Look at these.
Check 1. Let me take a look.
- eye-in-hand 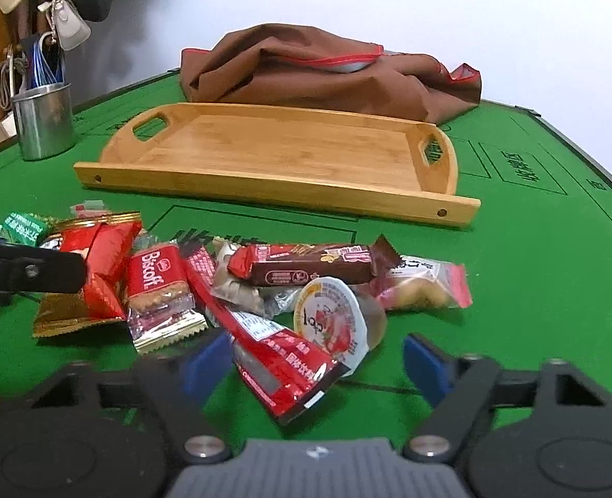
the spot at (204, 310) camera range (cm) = 20.3
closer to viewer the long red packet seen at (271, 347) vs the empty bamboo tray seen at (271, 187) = long red packet
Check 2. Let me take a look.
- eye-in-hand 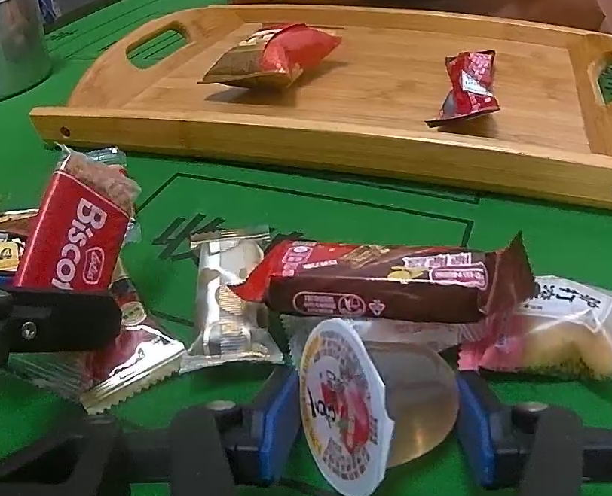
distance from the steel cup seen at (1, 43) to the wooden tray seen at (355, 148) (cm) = 35.4
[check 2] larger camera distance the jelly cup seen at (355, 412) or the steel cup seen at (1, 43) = steel cup
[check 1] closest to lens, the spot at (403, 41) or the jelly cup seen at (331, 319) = jelly cup seen at (331, 319)
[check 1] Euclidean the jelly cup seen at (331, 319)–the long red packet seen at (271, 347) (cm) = 3.1
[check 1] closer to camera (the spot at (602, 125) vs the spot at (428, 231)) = spot at (428, 231)
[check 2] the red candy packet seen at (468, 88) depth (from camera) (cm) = 29.0
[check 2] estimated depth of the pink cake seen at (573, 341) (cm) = 15.8
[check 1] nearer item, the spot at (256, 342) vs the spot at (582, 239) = spot at (256, 342)
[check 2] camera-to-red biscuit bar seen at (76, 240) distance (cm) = 17.6
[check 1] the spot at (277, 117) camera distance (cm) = 52.3
